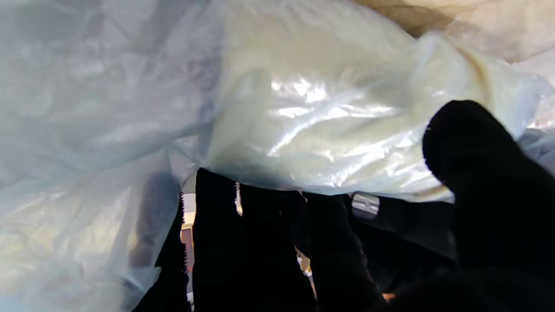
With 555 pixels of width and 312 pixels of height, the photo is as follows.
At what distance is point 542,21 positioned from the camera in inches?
5.53

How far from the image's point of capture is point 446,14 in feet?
0.431

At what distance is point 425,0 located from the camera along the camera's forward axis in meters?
0.121

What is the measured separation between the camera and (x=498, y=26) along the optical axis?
0.472 ft

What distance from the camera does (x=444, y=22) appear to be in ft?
0.454
